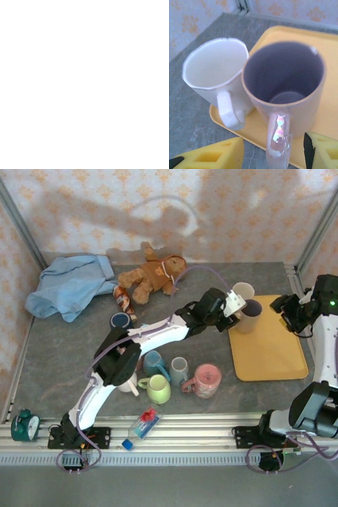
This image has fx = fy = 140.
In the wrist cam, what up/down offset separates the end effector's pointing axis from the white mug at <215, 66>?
Offset is 1 cm up.
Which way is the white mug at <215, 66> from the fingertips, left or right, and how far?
8 cm to the left to line up with the white mug at <215, 66>.
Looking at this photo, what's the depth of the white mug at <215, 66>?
20 cm from the camera.
